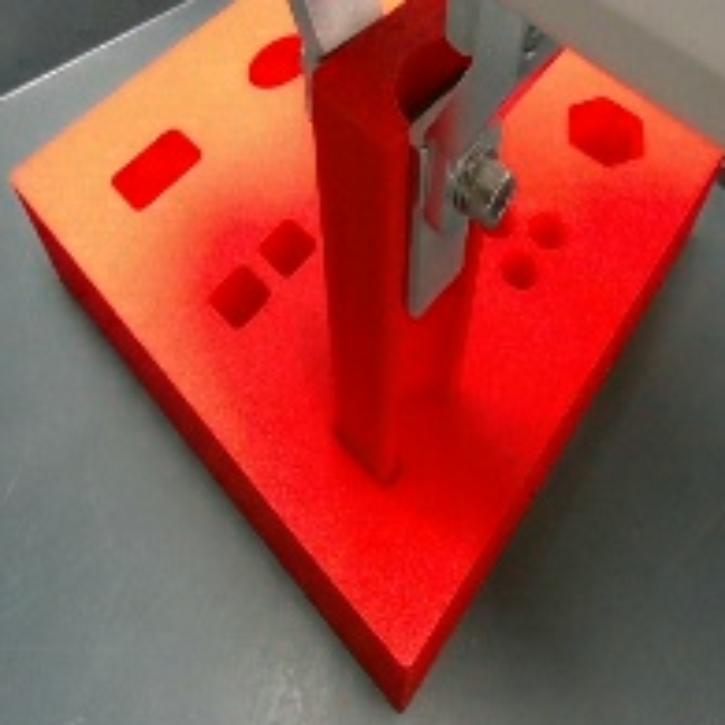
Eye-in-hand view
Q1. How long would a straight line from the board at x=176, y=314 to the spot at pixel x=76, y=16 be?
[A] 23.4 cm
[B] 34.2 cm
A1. [A] 23.4 cm

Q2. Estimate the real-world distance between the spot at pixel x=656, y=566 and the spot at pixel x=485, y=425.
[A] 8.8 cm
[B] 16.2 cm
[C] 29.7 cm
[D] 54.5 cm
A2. [A] 8.8 cm

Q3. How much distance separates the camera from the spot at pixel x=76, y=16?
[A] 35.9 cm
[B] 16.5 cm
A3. [A] 35.9 cm

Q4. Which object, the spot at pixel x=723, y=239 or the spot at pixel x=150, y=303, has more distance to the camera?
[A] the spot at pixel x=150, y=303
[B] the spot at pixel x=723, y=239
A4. [B] the spot at pixel x=723, y=239

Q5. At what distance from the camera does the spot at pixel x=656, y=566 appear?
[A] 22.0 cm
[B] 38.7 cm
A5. [A] 22.0 cm

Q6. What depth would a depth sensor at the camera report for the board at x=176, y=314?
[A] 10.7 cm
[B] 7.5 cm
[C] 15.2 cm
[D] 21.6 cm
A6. [D] 21.6 cm

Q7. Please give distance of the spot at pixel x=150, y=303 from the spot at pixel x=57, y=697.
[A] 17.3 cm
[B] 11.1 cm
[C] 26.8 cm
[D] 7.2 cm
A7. [B] 11.1 cm

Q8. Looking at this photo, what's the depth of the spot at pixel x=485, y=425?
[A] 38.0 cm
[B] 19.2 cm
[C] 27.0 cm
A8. [B] 19.2 cm

